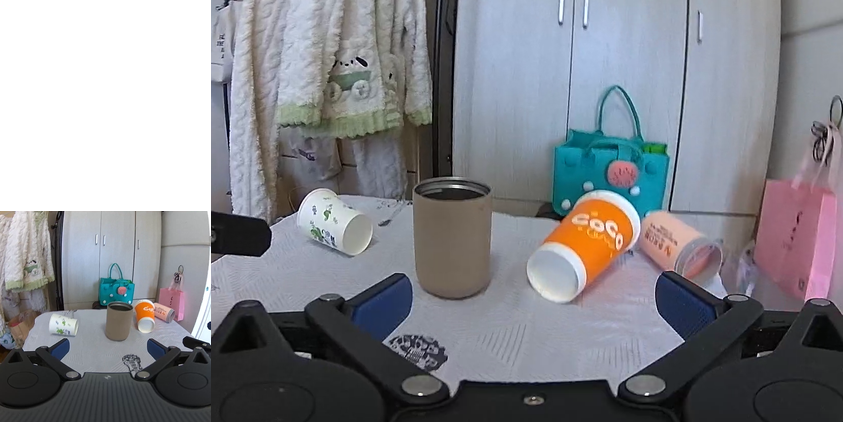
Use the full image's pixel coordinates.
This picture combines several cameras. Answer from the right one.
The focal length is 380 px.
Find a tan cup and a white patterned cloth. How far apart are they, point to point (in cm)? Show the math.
Tan cup: at (452, 238), depth: about 32.4 cm
White patterned cloth: at (518, 334), depth: about 30.5 cm
Difference across the image: about 9.9 cm
Depth difference = 32.4 - 30.5 = 1.9 cm
Straight-line distance = sqrt(difference across the image^2 + depth difference^2) = sqrt(9.9^2 + 1.9^2) = 10.1 cm
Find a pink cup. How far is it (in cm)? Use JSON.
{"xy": [679, 245], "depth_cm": 38.5}
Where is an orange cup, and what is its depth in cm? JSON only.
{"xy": [585, 243], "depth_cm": 35.9}
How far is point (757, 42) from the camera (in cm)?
97.8
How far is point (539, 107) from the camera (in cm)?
109.9
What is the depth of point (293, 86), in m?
0.682
